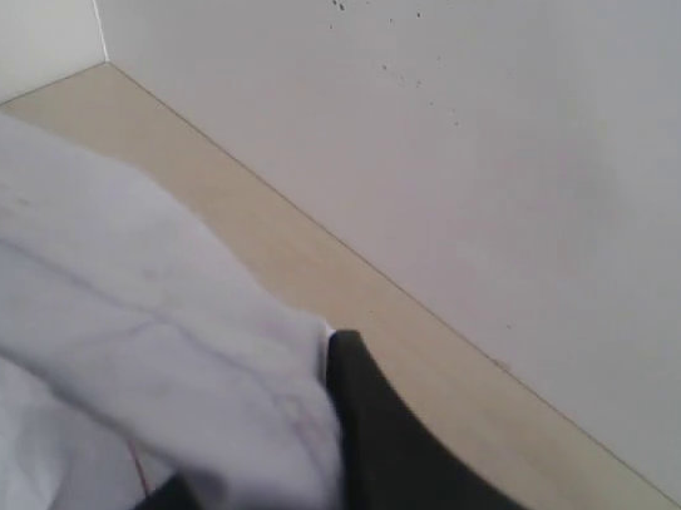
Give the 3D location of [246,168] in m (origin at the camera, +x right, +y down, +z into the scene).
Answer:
(-0.141, -0.129, 0.912)

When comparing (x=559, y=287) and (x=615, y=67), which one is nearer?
(x=615, y=67)

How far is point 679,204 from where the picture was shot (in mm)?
465

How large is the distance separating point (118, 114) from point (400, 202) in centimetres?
54.8

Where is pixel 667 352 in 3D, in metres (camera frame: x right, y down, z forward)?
(0.275, 0.081, 0.545)

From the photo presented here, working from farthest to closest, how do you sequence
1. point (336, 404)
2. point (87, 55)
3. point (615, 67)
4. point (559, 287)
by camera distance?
point (87, 55)
point (559, 287)
point (615, 67)
point (336, 404)

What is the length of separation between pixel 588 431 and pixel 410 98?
391 millimetres

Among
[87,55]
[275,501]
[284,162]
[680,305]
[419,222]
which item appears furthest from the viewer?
[87,55]

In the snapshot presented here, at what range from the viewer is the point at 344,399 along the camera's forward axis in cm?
9.3

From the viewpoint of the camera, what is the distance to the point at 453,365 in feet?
2.365

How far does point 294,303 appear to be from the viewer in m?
0.757

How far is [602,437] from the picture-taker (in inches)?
26.11

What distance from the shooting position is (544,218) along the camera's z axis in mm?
560

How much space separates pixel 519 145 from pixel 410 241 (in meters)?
0.210

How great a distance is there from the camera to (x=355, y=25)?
0.597 meters

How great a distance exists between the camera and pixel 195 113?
93.8cm

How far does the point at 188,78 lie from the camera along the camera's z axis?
895mm

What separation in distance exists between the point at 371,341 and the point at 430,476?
2.183 feet

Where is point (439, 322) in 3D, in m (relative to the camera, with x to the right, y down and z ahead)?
(0.119, 0.081, 0.758)

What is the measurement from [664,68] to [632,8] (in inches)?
1.79

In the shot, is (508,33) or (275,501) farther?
(508,33)

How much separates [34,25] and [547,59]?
82.8 centimetres

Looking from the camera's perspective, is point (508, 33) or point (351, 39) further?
point (351, 39)
